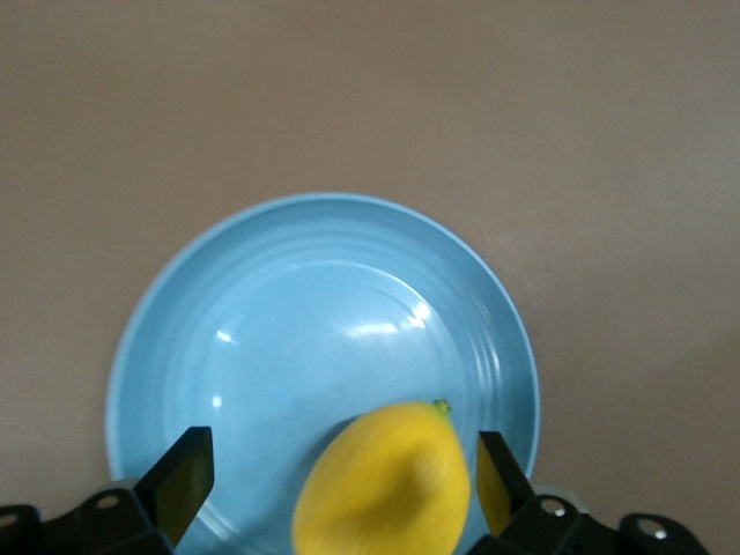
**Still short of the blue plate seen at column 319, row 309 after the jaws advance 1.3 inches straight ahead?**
Yes

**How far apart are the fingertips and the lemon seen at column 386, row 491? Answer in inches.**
About 0.8 inches

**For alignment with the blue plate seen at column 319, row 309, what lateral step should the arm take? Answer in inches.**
Left: 0.7 inches

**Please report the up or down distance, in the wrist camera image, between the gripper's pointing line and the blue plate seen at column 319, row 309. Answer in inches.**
Up: 1.7 inches

